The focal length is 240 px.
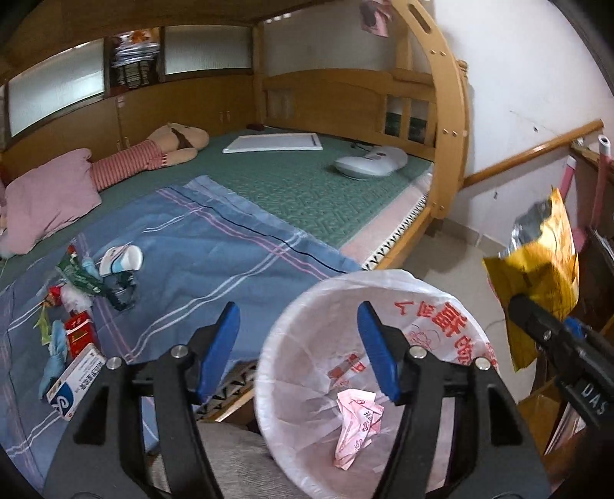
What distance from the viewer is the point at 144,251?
435 millimetres

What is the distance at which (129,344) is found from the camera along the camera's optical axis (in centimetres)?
26.4

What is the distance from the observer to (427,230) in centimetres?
113.9

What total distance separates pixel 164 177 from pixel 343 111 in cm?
101.3

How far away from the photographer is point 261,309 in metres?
0.337

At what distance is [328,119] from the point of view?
50.45 inches

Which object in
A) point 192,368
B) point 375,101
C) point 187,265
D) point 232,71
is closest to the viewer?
point 192,368

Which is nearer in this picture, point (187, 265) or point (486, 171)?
point (187, 265)

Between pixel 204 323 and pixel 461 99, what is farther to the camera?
pixel 461 99

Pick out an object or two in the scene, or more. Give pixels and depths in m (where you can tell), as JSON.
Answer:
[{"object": "green wrapper", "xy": [79, 276]}, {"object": "blue striped bedsheet", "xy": [215, 246], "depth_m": 0.452}, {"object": "red carton", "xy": [79, 334]}, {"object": "white tube-like container", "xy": [121, 261], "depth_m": 0.363}]

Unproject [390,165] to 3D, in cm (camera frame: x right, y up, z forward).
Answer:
(34.7, 30.6, 80.2)

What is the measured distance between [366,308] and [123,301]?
1.244ft

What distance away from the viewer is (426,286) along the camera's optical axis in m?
0.261

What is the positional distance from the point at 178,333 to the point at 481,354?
40.7cm

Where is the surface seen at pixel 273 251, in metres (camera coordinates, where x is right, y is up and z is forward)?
(-0.046, -0.009, 0.439)

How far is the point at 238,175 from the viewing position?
798 millimetres

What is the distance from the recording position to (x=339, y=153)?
1.031m

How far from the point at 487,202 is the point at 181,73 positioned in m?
1.980
